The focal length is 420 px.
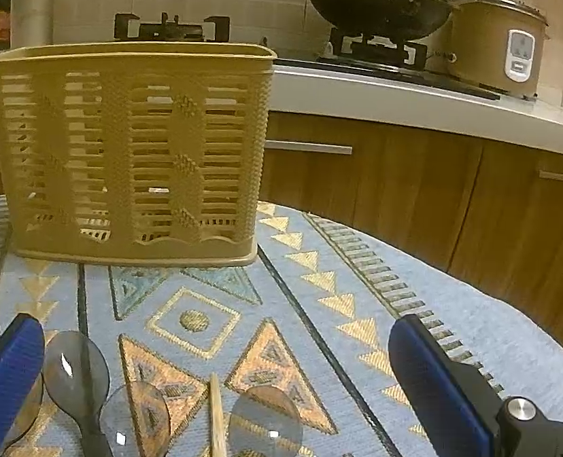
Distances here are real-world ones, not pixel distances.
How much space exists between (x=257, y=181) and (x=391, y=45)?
65.1 cm

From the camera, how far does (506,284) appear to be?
738 millimetres

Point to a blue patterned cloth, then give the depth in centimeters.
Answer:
(357, 308), 27.1 centimeters

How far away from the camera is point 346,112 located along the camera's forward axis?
1.706 feet

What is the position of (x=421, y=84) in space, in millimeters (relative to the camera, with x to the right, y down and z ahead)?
(228, -222, 609)

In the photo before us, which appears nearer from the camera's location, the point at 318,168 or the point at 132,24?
the point at 318,168

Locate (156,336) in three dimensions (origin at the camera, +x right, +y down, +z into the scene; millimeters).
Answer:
(-70, 62, 225)

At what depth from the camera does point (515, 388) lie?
8.49 inches

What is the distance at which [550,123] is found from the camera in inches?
22.32

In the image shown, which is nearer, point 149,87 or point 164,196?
point 149,87

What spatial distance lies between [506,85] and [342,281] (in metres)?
0.863

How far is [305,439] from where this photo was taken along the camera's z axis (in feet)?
0.591

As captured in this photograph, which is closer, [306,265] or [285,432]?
[285,432]

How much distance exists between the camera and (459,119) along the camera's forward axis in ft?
1.786

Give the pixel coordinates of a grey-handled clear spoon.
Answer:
(266,427)

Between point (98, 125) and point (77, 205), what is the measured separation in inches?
2.33

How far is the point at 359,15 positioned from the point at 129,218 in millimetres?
651

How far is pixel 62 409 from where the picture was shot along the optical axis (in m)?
0.168

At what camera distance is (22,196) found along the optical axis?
24.5cm
